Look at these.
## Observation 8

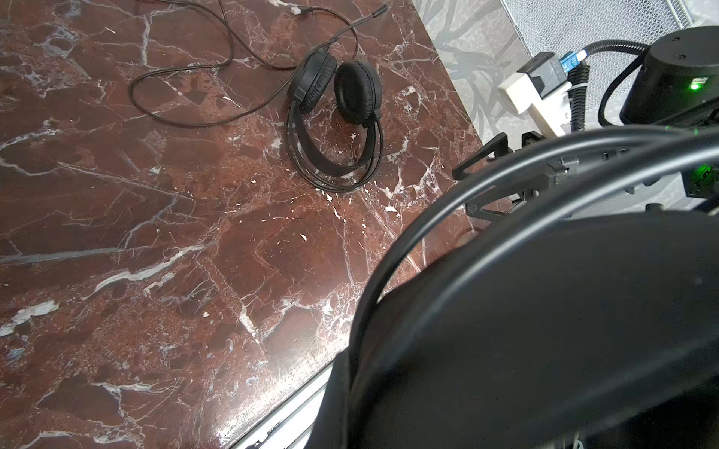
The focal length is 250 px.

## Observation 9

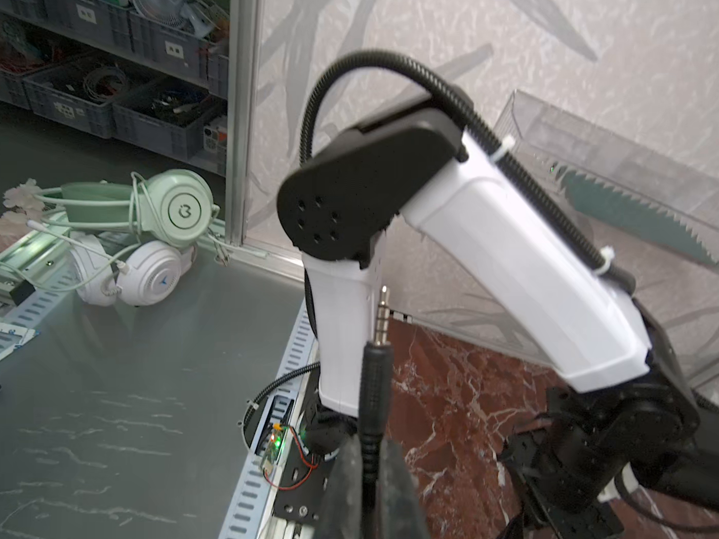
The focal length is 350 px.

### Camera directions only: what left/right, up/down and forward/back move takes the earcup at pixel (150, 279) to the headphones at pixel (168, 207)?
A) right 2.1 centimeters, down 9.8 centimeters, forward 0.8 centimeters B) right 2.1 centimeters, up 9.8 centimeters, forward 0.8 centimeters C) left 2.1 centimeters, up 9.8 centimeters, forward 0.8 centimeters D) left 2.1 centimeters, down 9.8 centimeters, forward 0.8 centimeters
B

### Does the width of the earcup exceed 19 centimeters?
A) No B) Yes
A

